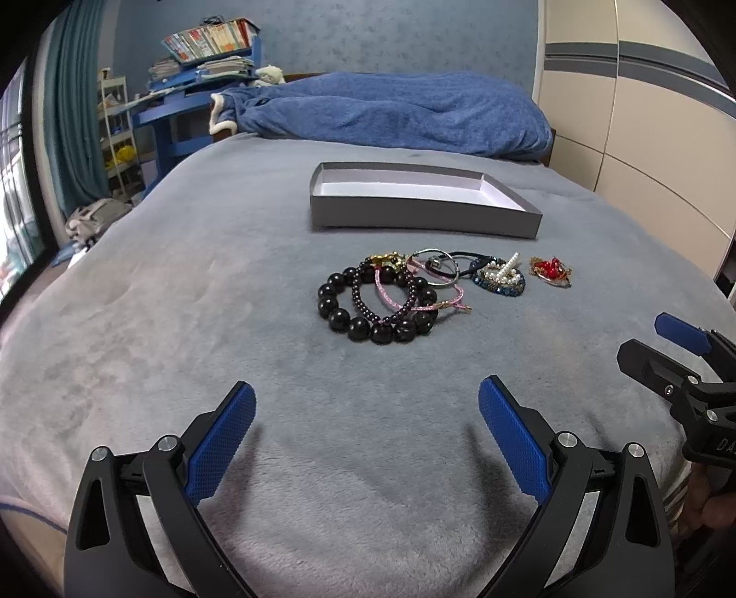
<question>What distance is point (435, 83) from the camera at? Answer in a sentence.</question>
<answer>From where the picture was taken, point (435, 83) is about 38.4 inches away.</answer>
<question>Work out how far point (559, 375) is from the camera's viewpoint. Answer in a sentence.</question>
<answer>Point (559, 375) sits 6.0 inches from the camera.</answer>
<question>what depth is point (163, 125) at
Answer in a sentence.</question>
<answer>The range from the camera to point (163, 125) is 47.9 inches.</answer>
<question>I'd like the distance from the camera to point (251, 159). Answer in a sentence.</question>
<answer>Point (251, 159) lies at roughly 24.0 inches from the camera.</answer>
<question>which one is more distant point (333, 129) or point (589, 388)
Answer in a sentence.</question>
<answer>When point (333, 129) and point (589, 388) are compared by camera distance, the farther is point (333, 129).</answer>
